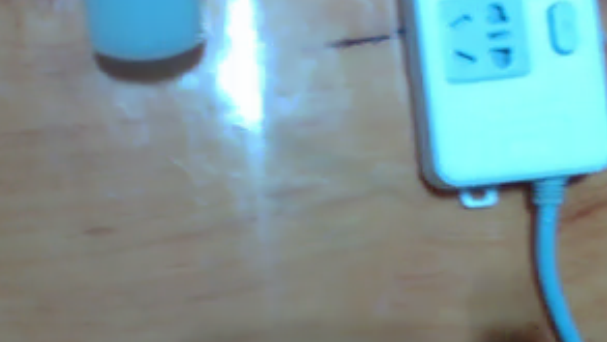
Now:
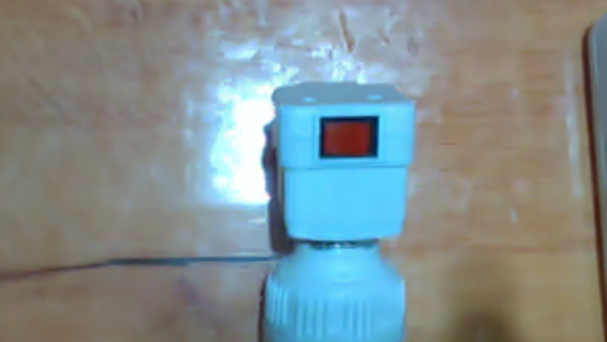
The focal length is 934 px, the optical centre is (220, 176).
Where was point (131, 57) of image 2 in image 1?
out of view
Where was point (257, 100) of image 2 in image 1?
out of view
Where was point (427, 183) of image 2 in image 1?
out of view
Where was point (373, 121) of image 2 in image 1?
out of view
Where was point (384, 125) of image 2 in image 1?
out of view
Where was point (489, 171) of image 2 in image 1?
out of view
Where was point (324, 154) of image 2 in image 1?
out of view
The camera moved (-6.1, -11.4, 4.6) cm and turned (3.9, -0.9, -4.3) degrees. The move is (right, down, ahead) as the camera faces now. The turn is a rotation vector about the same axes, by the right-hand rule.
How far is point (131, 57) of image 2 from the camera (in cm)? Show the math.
Match in image 1: out of view, so can't triangulate
Estimated depth ~ 37.3 cm
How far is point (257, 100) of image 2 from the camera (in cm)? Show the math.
Match in image 1: out of view, so can't triangulate
Estimated depth ~ 37.1 cm
